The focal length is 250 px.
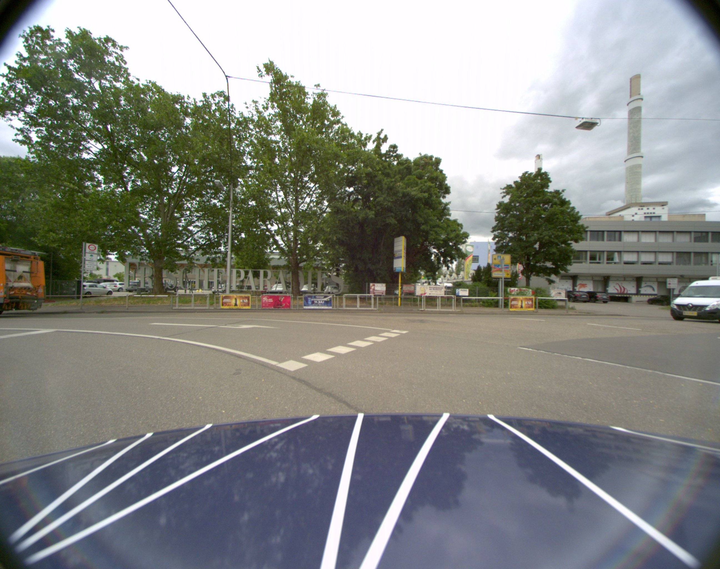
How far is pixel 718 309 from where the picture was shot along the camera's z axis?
1332cm

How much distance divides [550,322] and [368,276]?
12.4 metres

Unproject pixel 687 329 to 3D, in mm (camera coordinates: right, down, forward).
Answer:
(14029, 1809, 10891)

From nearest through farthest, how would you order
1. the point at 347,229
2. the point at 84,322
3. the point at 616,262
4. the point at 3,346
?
1. the point at 3,346
2. the point at 84,322
3. the point at 347,229
4. the point at 616,262

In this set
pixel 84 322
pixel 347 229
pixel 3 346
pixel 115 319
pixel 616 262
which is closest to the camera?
pixel 3 346

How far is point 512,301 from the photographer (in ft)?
50.9

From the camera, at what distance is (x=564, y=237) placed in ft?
62.3

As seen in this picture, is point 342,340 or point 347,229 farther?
point 347,229

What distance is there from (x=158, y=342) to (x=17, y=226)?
3014cm

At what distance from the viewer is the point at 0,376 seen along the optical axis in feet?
14.7

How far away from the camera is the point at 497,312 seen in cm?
1649

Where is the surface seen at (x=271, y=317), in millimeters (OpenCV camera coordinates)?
(-4563, 1554, 12801)

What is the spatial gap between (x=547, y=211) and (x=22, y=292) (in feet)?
112

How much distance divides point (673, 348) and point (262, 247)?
23391 mm

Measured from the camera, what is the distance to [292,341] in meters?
7.16

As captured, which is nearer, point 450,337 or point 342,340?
point 342,340

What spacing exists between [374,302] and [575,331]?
1224 cm

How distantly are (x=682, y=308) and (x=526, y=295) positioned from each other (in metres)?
7.61

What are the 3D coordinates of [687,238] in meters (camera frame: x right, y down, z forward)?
(49.60, -7.47, 38.47)

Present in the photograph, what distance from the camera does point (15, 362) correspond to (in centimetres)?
519

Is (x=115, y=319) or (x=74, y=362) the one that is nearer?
(x=74, y=362)

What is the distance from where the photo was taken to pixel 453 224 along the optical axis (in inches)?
814

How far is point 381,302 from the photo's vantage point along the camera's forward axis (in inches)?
748
